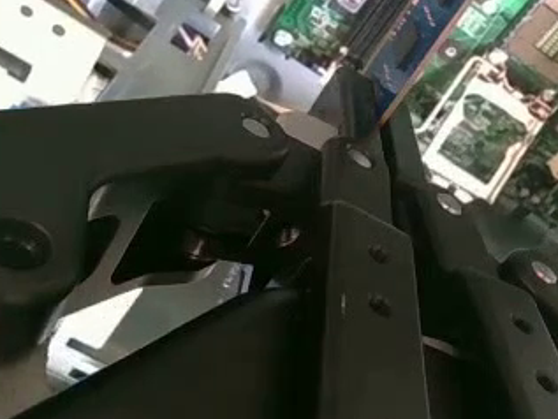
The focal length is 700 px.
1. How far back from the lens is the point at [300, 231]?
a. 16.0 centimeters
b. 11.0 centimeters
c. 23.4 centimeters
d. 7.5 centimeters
b. 11.0 centimeters
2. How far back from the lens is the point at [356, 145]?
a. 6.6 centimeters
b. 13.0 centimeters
b. 13.0 centimeters
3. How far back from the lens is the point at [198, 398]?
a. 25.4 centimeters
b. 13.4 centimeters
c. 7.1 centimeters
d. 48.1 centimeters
c. 7.1 centimeters
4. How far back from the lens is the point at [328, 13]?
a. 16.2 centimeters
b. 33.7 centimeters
b. 33.7 centimeters
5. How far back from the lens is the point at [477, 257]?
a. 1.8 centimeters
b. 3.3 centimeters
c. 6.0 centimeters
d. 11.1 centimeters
d. 11.1 centimeters
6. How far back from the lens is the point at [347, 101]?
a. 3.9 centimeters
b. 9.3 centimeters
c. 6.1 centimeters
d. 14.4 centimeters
d. 14.4 centimeters
